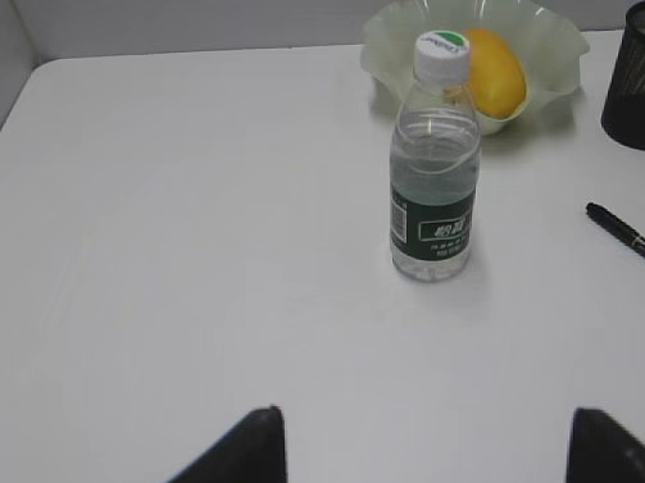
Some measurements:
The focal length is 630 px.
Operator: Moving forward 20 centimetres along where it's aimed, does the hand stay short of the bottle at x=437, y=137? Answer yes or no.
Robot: Yes
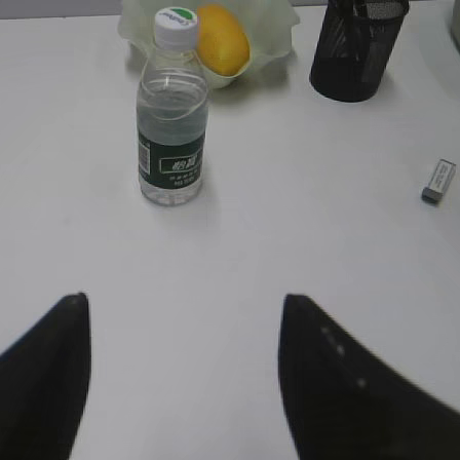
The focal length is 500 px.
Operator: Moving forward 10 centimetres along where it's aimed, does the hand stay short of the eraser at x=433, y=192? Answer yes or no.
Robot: Yes
